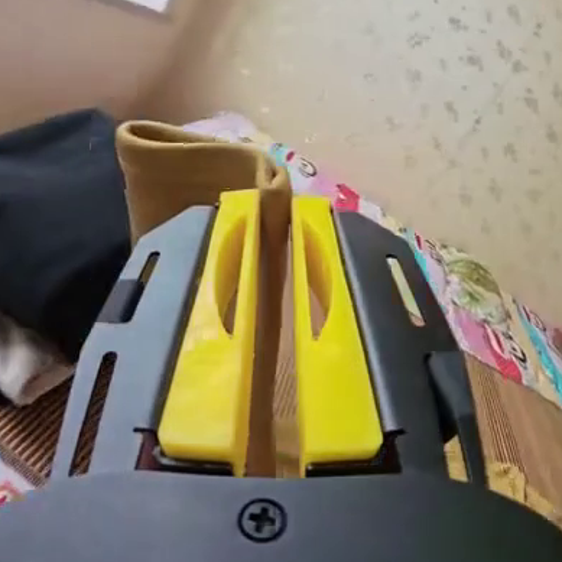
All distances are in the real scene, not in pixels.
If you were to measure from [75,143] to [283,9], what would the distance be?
1.82 m

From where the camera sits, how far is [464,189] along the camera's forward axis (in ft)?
6.53

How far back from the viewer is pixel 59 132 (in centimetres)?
50.4

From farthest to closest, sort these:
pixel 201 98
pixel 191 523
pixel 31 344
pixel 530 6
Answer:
pixel 201 98 → pixel 530 6 → pixel 31 344 → pixel 191 523

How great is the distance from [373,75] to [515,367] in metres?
1.52

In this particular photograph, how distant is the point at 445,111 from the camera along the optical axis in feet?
6.08

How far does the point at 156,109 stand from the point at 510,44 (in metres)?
2.01

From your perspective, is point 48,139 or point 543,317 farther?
point 543,317

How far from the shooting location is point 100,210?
0.42 m

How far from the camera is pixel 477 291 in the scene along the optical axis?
1.79m

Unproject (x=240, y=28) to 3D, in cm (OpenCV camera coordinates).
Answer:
(-22.5, -135.1, 190.6)

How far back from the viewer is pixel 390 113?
6.303 feet

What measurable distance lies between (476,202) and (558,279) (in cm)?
71.4

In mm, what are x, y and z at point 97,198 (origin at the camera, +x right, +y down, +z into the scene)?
(-212, -89, 433)

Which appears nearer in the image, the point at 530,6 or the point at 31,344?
the point at 31,344

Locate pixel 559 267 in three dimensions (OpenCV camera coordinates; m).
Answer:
(1.599, -0.015, 2.026)

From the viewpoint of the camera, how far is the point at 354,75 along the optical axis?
6.182ft

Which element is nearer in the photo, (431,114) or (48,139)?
(48,139)

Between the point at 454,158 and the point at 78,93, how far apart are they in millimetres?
1845

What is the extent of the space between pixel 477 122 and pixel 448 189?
1.279ft

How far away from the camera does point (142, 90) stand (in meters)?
1.95

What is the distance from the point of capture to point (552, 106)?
5.550 ft

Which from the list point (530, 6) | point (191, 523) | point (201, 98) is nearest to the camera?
point (191, 523)
